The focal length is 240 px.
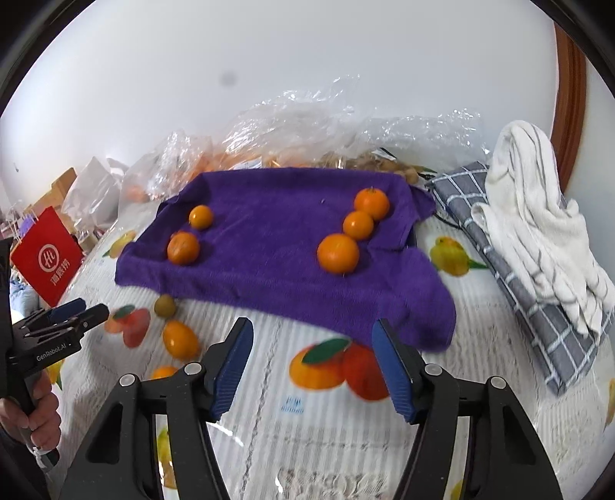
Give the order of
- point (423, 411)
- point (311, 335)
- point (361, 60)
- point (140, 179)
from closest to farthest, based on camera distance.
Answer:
point (423, 411)
point (311, 335)
point (361, 60)
point (140, 179)

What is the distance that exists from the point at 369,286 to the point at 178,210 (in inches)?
11.30

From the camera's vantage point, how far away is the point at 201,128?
409 mm

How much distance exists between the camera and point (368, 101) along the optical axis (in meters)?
0.29

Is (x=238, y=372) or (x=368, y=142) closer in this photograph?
(x=238, y=372)

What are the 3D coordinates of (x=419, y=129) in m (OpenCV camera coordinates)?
(0.144, -0.178, 0.257)

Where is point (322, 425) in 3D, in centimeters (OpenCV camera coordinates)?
(0.7, 11.6, 14.0)

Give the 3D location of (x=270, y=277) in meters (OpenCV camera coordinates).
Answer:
(-0.042, 0.015, 0.233)

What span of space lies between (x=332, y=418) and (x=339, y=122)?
37.6 centimetres

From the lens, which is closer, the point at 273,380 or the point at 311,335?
the point at 273,380

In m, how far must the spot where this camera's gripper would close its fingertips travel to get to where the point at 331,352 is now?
0.06

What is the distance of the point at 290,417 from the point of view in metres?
0.15

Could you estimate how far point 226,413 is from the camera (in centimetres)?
14.7

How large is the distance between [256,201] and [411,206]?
8.33 inches

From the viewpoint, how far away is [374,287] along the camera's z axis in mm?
211

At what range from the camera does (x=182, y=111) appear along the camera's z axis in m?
0.38

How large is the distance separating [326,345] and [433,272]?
10.6 cm

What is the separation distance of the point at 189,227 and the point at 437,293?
1.029 feet

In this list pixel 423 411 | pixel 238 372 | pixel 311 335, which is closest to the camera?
pixel 423 411

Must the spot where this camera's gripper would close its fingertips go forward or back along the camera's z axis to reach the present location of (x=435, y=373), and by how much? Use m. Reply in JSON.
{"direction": "back", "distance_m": 0.059}

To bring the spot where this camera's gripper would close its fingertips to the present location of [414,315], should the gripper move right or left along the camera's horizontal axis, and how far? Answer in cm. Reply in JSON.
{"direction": "right", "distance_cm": 7.6}

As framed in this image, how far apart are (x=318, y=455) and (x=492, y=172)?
0.39 meters

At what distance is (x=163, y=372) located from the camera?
0.15m

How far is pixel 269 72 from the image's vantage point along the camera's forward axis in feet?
1.04

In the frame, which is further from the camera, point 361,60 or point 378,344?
point 361,60

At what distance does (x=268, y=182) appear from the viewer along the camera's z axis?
0.34 m

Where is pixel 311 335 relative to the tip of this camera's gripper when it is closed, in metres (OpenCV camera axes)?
(-0.002, 0.025, 0.062)
